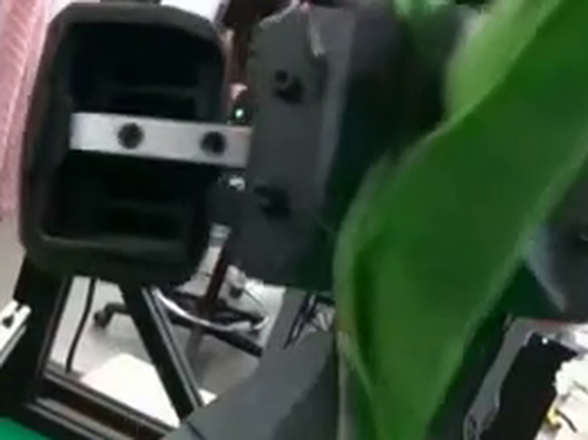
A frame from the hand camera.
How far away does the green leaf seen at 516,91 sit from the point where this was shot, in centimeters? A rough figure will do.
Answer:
8 centimeters
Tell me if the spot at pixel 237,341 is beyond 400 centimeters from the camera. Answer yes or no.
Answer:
No
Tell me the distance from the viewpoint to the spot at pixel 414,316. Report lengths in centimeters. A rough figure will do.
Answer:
10 centimeters
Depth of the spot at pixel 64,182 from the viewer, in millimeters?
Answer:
181 millimeters
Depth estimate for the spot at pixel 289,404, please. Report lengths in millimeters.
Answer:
80 millimeters
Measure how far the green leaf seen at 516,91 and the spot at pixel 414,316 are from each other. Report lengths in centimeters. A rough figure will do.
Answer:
3 centimeters
